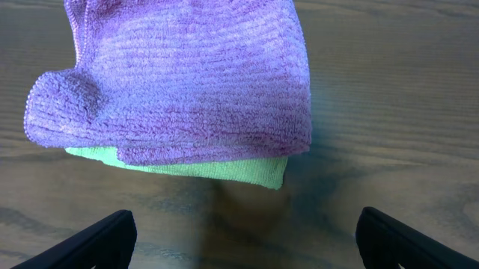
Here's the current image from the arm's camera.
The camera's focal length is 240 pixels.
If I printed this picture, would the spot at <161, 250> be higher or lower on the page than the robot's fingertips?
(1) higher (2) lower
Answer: 2
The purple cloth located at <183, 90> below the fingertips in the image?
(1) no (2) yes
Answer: 1
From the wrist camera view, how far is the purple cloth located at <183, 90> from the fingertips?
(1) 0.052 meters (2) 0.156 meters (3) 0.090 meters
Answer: 3
